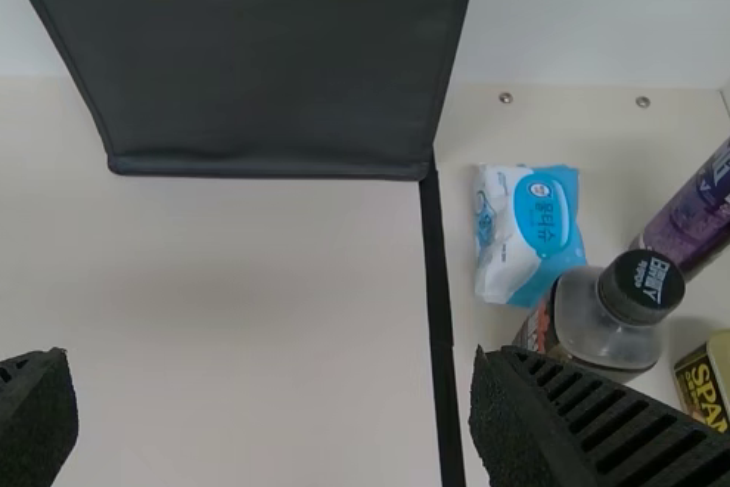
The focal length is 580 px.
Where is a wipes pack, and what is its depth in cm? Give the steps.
Position in the image: (528, 232)
Endpoints: (473, 237), (580, 234)
Apparent size = sqrt((580 - 473)**2 + (237 - 234)**2) = 107 px
Actual size ~ 8.6 cm
Depth = focal length * actual size / apparent size = 580 * 8.6 / 107 = 46.6 cm
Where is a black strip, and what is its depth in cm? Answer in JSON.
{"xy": [446, 344], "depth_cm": 47.5}
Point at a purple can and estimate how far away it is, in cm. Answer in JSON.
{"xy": [727, 188], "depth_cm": 40.0}
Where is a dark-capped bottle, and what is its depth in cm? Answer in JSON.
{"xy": [602, 329], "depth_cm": 33.4}
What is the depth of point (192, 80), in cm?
45.6
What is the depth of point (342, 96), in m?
0.468
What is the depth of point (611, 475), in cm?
7.7
